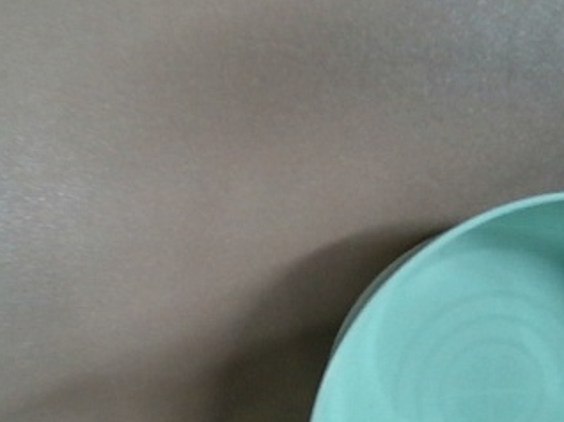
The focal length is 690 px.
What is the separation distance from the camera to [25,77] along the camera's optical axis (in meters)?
0.173

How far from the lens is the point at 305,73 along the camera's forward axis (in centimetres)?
18.0

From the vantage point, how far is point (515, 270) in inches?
7.31

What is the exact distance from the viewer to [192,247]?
0.180m

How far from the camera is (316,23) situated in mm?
179

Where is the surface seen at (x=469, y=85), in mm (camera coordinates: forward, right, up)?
(185, 50, 33)

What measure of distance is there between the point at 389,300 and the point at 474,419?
0.045m

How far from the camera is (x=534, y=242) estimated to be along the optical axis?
0.596 ft

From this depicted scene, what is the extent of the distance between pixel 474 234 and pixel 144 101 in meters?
0.093

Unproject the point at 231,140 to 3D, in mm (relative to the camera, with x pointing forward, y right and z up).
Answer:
(179, -13, 18)

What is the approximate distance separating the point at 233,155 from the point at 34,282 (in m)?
0.060

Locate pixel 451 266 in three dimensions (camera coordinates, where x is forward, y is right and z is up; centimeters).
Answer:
(18.4, 4.6, -1.5)

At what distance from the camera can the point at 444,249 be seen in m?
0.184

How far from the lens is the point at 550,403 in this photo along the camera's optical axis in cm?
19.3

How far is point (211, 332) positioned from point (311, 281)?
0.098ft

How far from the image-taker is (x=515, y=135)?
18.7 cm

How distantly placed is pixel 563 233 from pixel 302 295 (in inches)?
2.74
